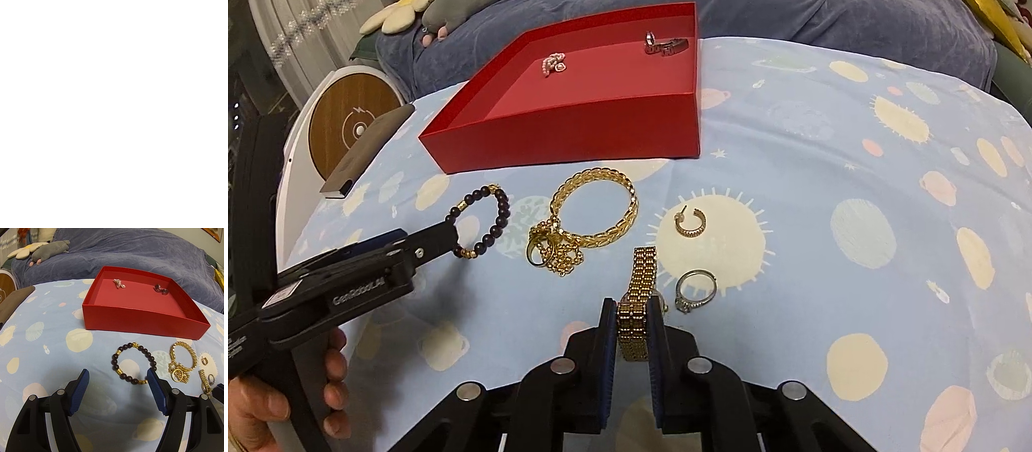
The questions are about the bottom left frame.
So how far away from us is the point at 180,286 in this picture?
Around 63.1 cm.
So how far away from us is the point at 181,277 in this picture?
Around 60.2 cm.
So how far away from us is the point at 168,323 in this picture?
Around 15.4 cm.
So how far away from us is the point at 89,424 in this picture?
Around 9.2 cm.
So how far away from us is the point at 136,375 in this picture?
Around 13.4 cm.
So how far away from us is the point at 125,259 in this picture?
Around 60.2 cm.
